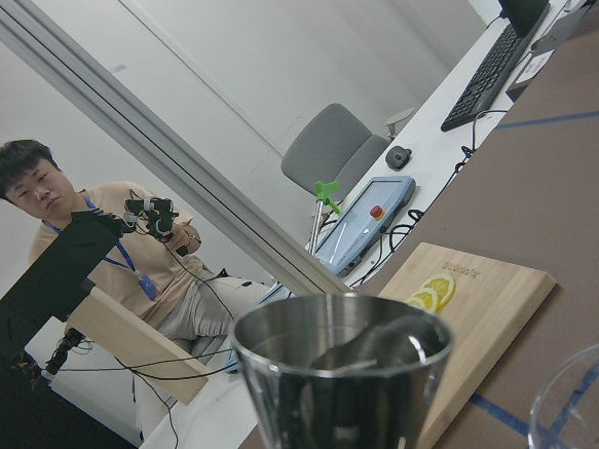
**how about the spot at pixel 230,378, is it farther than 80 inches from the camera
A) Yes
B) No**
B)

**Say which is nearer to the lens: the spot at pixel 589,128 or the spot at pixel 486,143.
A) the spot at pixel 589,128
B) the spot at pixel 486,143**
A)

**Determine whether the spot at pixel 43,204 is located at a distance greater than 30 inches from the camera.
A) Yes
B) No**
A)

